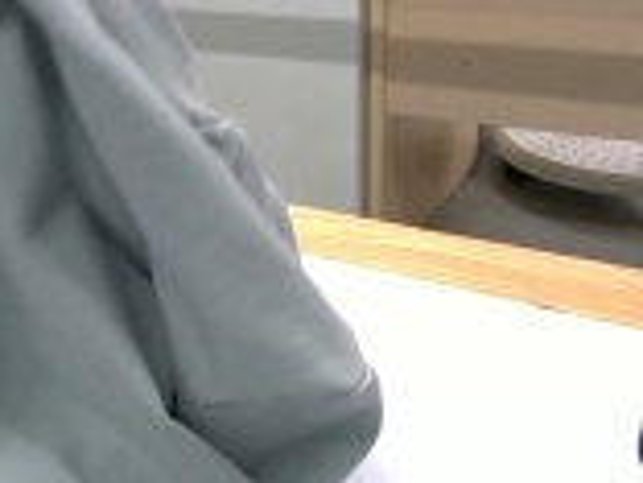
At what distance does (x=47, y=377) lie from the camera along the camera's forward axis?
22.6 centimetres

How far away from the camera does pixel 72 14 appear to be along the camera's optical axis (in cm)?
19.5

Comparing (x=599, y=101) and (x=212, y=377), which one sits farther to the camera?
(x=599, y=101)

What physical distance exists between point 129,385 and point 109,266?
31 mm

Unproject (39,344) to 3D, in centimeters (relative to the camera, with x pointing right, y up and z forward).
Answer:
(-7.3, -2.7, 22.3)

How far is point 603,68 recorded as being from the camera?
1.462 metres

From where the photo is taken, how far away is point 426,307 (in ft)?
1.458

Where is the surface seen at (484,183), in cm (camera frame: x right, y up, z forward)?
(34.0, 12.6, 207.4)

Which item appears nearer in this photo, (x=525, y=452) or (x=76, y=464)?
(x=76, y=464)

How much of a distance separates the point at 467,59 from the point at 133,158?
4.525 feet

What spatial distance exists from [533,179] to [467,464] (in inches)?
71.54

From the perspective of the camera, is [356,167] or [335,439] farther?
[356,167]

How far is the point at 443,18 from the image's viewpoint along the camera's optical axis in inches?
59.55

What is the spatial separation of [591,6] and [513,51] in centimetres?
13.0

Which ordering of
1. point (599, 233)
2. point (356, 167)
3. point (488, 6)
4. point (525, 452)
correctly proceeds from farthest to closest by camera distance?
1. point (599, 233)
2. point (356, 167)
3. point (488, 6)
4. point (525, 452)

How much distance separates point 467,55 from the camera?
1.528 metres

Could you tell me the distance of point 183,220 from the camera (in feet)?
0.702

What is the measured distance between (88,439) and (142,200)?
0.219 feet

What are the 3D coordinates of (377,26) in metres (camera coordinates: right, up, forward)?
(0.085, 0.359, 1.549)

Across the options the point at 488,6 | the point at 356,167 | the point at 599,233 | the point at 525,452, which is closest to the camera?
the point at 525,452

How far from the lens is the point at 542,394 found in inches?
15.11

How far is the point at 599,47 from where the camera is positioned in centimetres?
144.8

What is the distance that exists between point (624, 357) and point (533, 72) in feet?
3.780
